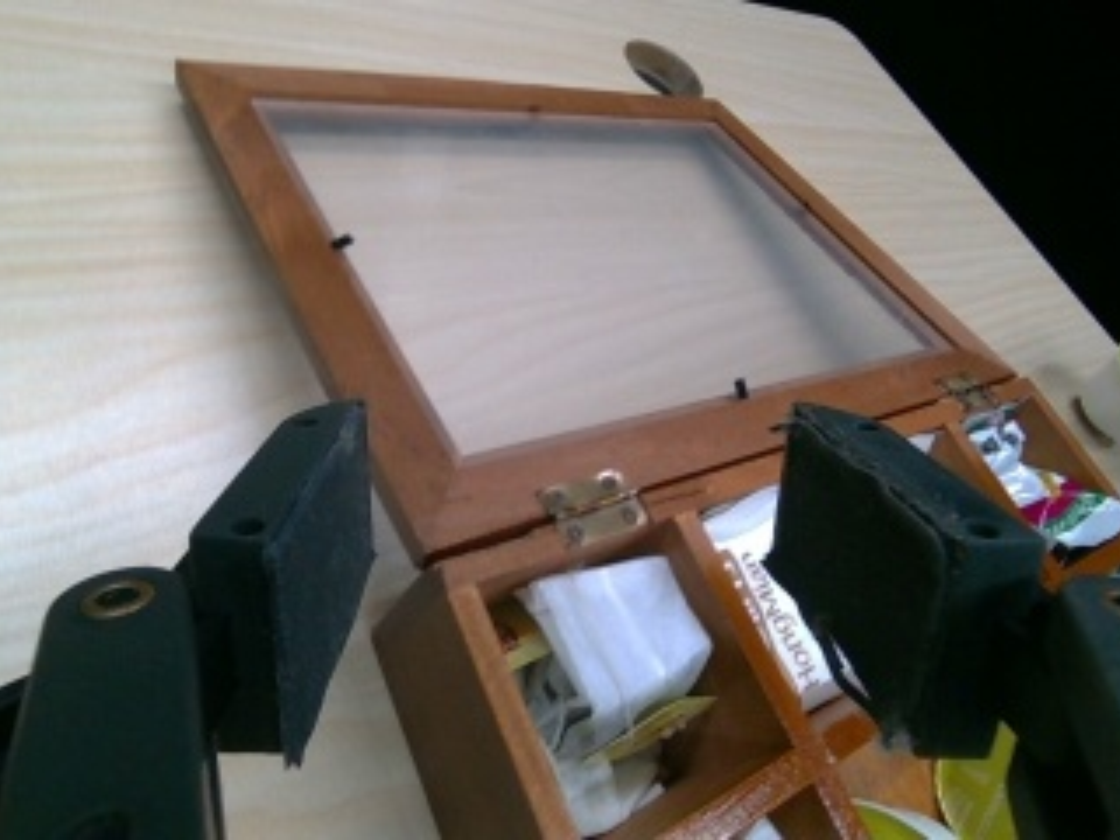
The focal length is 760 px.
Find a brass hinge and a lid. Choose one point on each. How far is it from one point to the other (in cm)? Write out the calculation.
Brass hinge: at (593, 509), depth ~ 17.5 cm
Lid: at (582, 288), depth ~ 29.1 cm
Offset in the image plane ~ 7.1 cm
Depth offset = 29.1 - 17.5 = 11.6 cm
Distance = sqrt(offset in the image plane**2 + depth offset**2) = sqrt(7.1**2 + 11.6**2) = 13.6 cm
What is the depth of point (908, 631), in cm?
7.4
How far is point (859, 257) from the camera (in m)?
0.321
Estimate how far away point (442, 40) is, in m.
0.340
